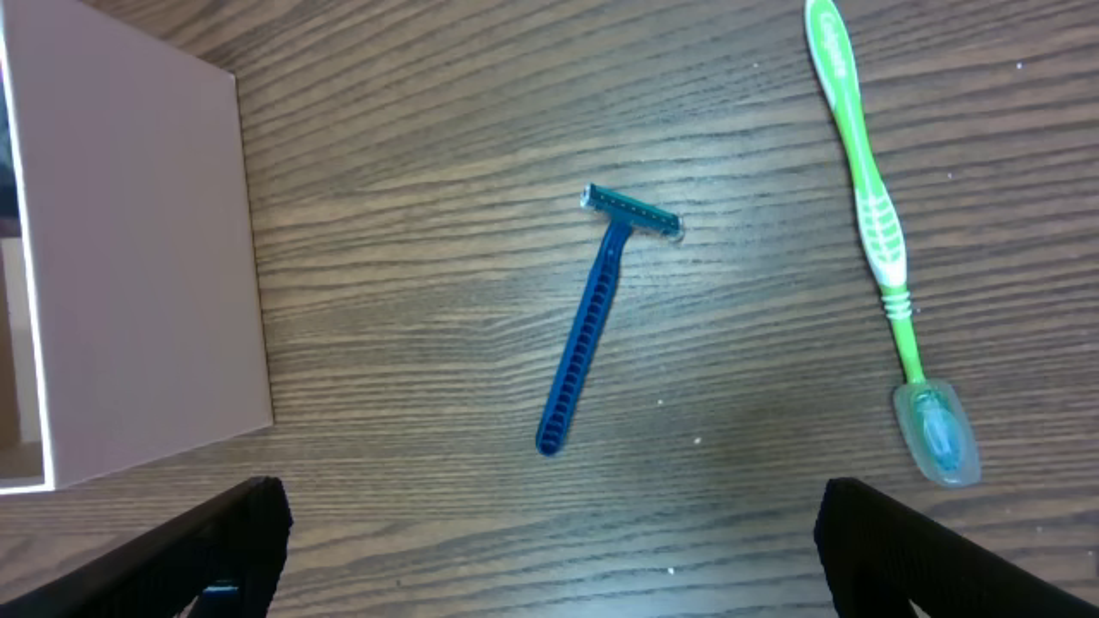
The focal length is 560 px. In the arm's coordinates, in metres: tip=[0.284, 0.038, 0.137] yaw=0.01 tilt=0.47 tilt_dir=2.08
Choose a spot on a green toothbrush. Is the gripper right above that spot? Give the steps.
Green toothbrush: pixel (876, 222)
Where the gripper would land: (629, 383)
Offset right in the image: about 0.091 m
Offset up in the image: about 0.065 m
Image right, in the arm's axes = (cos(yaw), sin(yaw)) = (cos(0.01), sin(0.01)) = (1.000, 0.010)
Image up, in the arm's axes = (-sin(yaw), cos(yaw)) = (-0.010, 1.000)
Move = offset right * image right + offset up * image up = 0.091 * (1.000, 0.010) + 0.065 * (-0.010, 1.000) = (0.090, 0.066) m
Goal = tip + move = (0.284, 0.038) + (0.090, 0.066) = (0.374, 0.104) m
Distance to move = sqrt(0.090^2 + 0.066^2) = 0.112 m
Lined up (within 0.02 m)? 0.112 >= 0.02, so no
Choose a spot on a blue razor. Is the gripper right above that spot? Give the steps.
Blue razor: pixel (595, 327)
Where the gripper would land: (629, 383)
Offset right in the image: about -0.015 m
Offset up in the image: about 0.024 m
Image right, in the arm's axes = (cos(yaw), sin(yaw)) = (cos(0.01), sin(0.01)) = (1.000, 0.010)
Image up, in the arm's axes = (-sin(yaw), cos(yaw)) = (-0.010, 1.000)
Move = offset right * image right + offset up * image up = -0.015 * (1.000, 0.010) + 0.024 * (-0.010, 1.000) = (-0.015, 0.024) m
Goal = tip + move = (0.284, 0.038) + (-0.015, 0.024) = (0.269, 0.062) m
Distance to move = sqrt((-0.015)^2 + 0.024^2) = 0.028 m
Lined up (within 0.02 m)? 0.028 >= 0.02, so no
